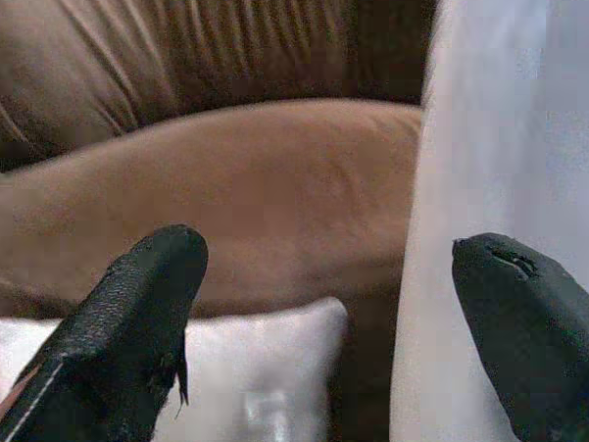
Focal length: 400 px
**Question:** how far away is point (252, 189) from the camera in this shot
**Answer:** I'd estimate 35.7 cm.

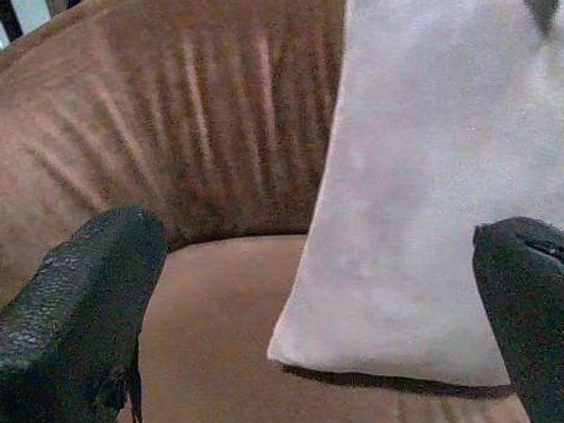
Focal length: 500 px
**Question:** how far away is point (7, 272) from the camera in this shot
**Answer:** I'd estimate 58.7 cm.

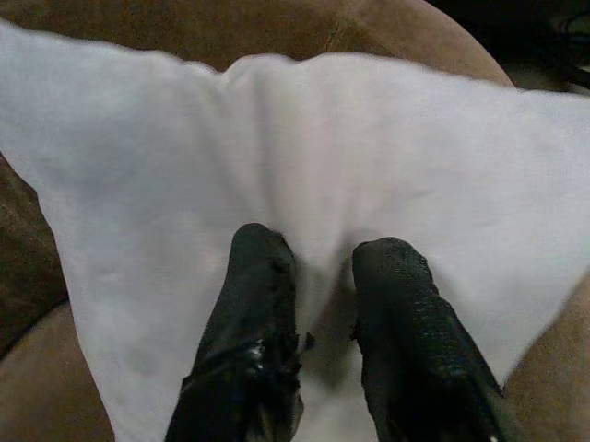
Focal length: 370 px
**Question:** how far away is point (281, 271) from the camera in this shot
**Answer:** I'd estimate 7.5 cm.

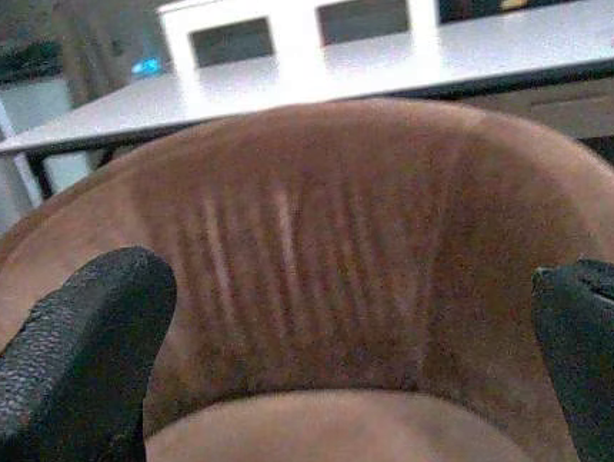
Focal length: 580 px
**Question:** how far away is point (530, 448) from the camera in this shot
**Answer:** I'd estimate 62.5 cm.

